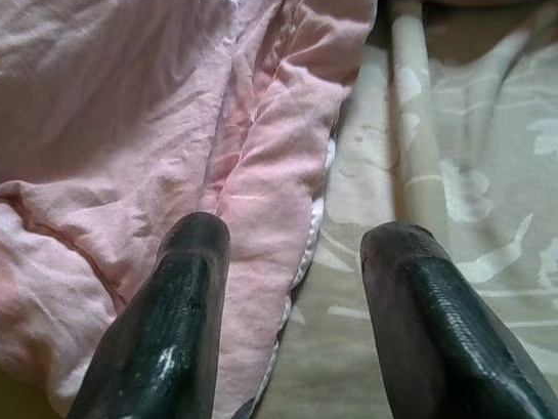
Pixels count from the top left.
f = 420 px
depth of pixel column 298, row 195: 20.8 centimetres
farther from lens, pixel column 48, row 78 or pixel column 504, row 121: pixel column 504, row 121
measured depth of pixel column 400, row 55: 27.1 centimetres
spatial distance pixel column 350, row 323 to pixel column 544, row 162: 16.9 centimetres
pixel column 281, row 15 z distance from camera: 24.4 centimetres
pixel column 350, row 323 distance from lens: 19.1 centimetres
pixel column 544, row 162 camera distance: 25.9 centimetres
